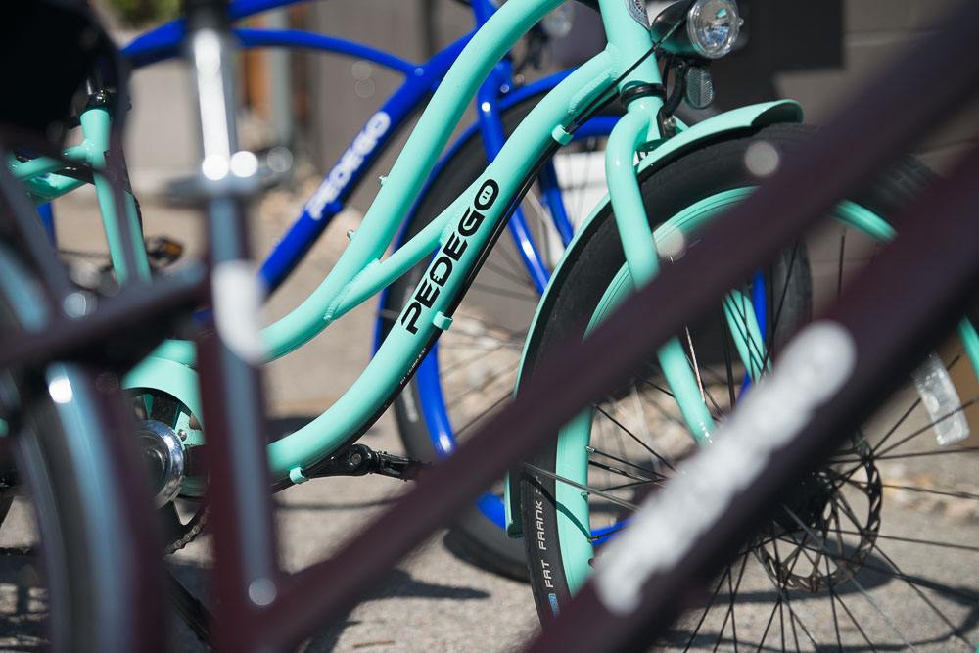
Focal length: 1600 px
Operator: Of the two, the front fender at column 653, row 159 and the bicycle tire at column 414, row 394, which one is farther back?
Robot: bicycle tire
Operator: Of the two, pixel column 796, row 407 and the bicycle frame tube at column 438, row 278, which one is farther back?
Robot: bicycle frame tube at column 438, row 278
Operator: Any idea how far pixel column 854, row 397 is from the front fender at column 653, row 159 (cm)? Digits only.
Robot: 48.9
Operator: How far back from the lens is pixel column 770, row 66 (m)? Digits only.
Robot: 2.655
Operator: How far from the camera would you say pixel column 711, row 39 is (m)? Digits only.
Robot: 1.502
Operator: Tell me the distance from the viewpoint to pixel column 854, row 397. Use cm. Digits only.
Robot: 105.1
